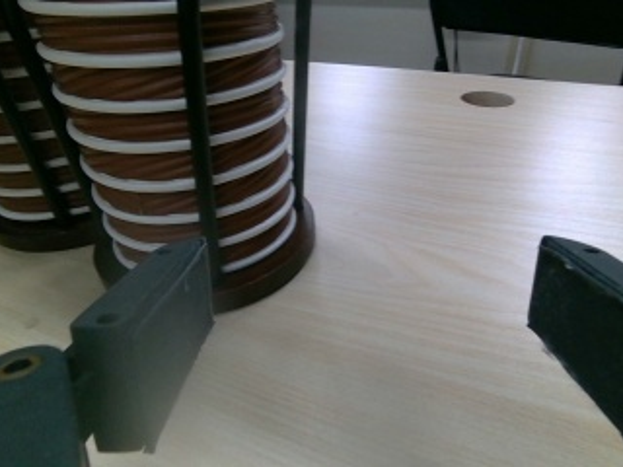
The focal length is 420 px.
Question: The spot at pixel (518, 133) or the spot at pixel (468, 78), which one's closer?
Answer: the spot at pixel (518, 133)

Question: How far off is the spot at pixel (211, 201) from whoever took this picture? (in mm)
Answer: 157mm

Question: What distance is the spot at pixel (119, 96) from the camera at? (in mm)
Answer: 140mm

Question: Estimate the distance from the camera to the spot at pixel (440, 191). (in mm)
Answer: 259mm

Question: Distance of the spot at pixel (440, 191) relative to the spot at pixel (302, 267)? (in mm)
Answer: 108mm

Question: Which is nearer in depth, the spot at pixel (275, 35) or the spot at pixel (302, 267)?
Answer: the spot at pixel (275, 35)

